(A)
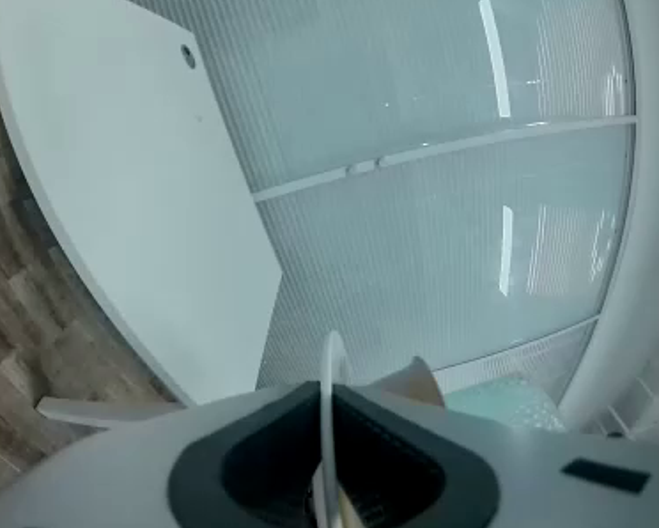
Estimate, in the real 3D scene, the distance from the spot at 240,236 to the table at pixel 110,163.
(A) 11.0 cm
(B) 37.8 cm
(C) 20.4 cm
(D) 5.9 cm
(B)
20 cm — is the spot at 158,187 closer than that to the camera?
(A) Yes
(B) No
(B)
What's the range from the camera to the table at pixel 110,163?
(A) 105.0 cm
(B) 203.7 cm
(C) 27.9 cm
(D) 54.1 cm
(C)
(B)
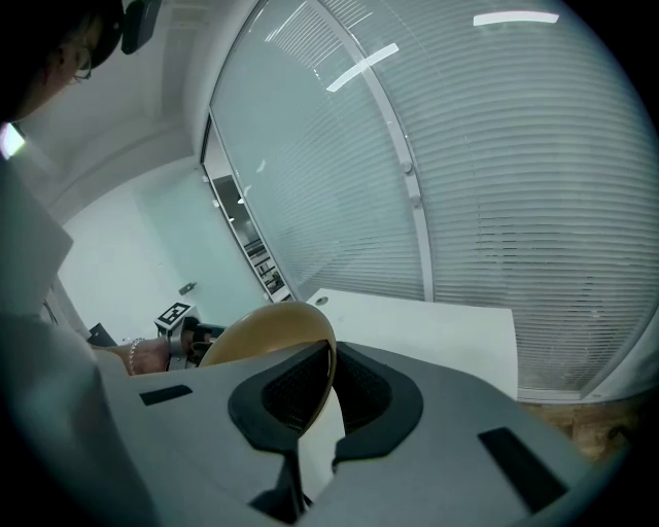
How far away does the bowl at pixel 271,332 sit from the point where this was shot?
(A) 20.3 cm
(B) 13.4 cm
(B)
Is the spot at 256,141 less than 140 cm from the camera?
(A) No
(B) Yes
(B)
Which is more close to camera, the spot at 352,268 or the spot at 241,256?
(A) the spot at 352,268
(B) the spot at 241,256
(A)
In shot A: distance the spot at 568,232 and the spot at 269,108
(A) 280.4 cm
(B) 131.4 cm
(B)
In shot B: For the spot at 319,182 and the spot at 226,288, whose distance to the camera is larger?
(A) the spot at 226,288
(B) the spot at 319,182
(A)
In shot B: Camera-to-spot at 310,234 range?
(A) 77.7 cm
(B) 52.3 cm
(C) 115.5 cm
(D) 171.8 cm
(A)
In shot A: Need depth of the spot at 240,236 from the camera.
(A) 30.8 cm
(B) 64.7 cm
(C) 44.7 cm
(B)
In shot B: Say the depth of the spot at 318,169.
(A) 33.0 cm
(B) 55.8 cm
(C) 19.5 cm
(B)
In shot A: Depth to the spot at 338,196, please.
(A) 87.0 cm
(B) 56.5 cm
(A)
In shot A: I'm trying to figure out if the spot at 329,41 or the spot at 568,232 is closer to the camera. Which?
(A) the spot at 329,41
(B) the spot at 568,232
(A)
